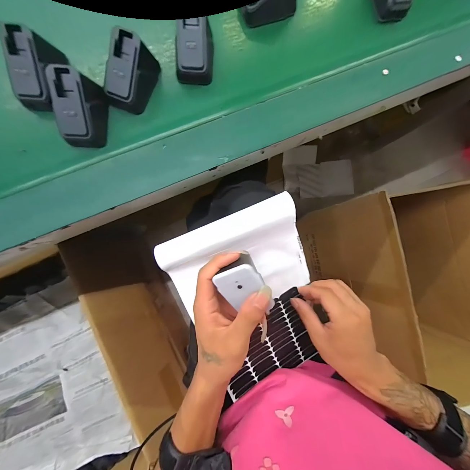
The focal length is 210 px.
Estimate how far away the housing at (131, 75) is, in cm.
22.3
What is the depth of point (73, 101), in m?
0.197
